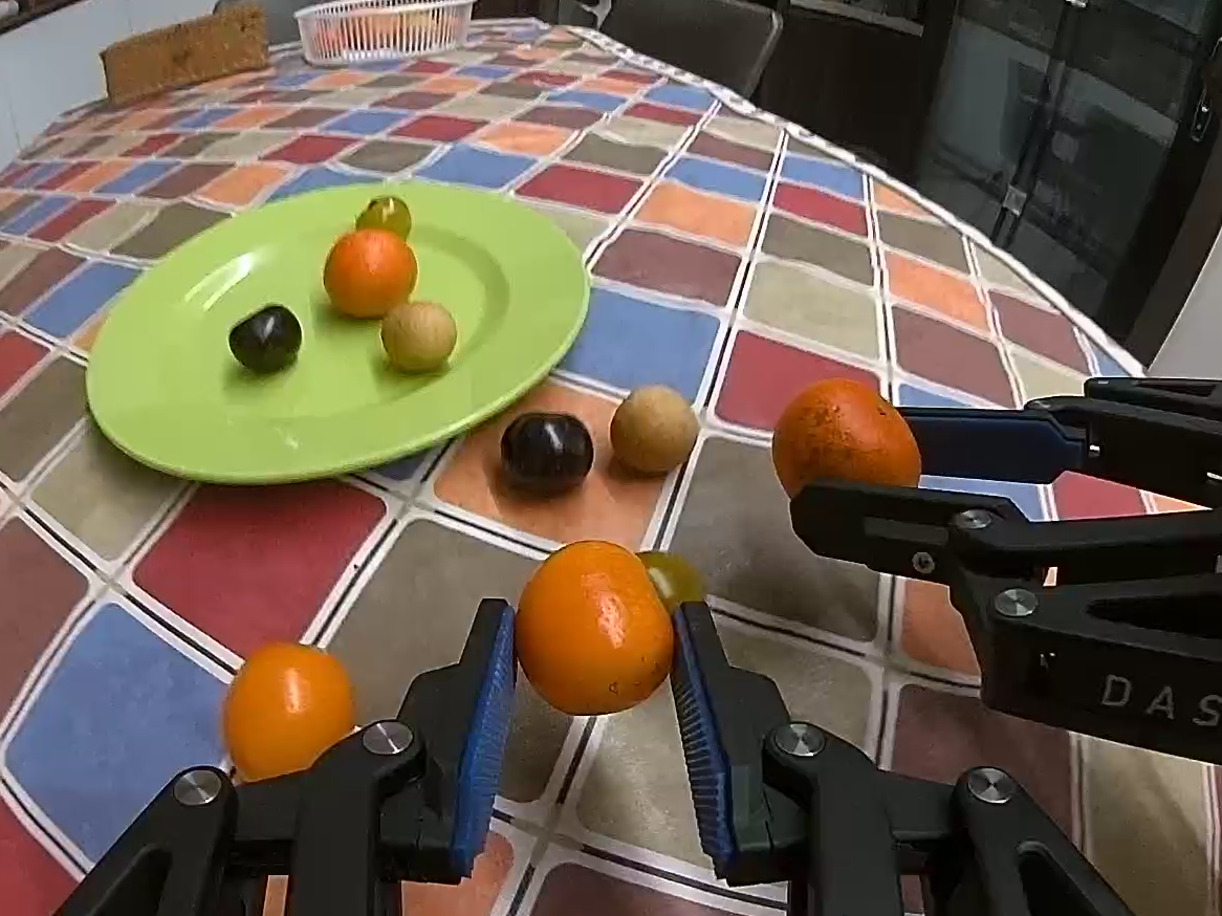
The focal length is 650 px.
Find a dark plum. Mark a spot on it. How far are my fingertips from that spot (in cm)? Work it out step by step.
Where the fingertips would meet: at (592, 623), depth ≈ 13.1 cm
Dark plum: at (544, 450), depth ≈ 19.3 cm
Ahead = object depth − fingertip depth = 19.3 − 13.1 = 6.2 cm
Right of the fingertips ≈ -1.4 cm
Down from the fingertips ≈ -3.6 cm
Straight-line distance = √(ahead² + right² + down²) = √(6.2² + (-1.4)² + (-3.6)²) = 7.3 cm
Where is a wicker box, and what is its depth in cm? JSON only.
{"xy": [223, 43], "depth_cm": 66.0}
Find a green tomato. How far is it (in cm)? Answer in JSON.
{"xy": [375, 209], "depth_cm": 28.5}
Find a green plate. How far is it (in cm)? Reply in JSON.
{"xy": [171, 393], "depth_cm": 20.9}
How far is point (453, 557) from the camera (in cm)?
18.5
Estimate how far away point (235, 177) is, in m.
0.393
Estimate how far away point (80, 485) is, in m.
0.186
